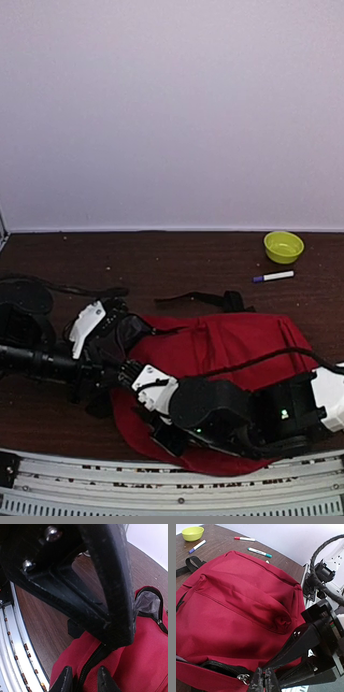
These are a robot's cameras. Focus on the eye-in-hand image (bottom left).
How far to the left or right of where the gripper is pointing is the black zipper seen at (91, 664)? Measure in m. 0.006 m to the right
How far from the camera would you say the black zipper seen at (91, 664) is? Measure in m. about 0.088 m
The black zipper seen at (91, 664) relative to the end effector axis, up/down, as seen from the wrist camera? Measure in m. 0.009 m up
